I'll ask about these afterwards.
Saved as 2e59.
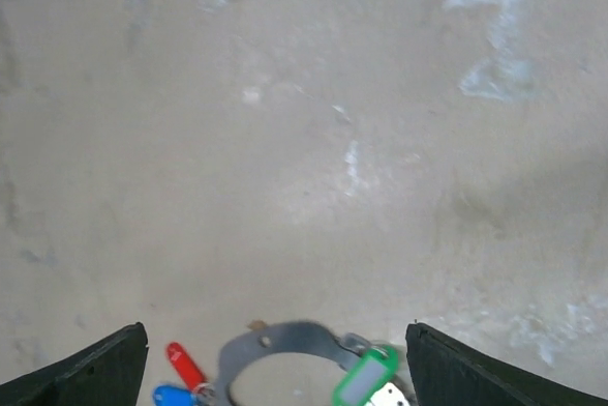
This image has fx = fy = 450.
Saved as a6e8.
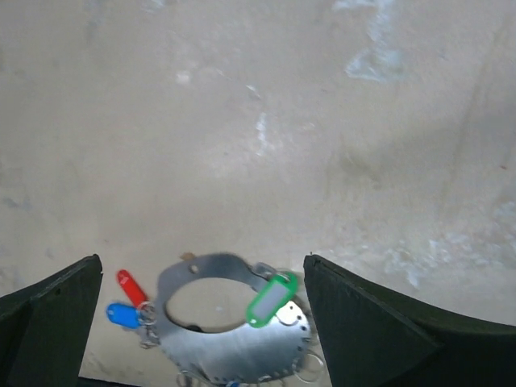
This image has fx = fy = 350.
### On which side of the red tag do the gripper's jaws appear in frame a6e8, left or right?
Right

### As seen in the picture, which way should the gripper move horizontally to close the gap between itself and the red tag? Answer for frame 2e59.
Left

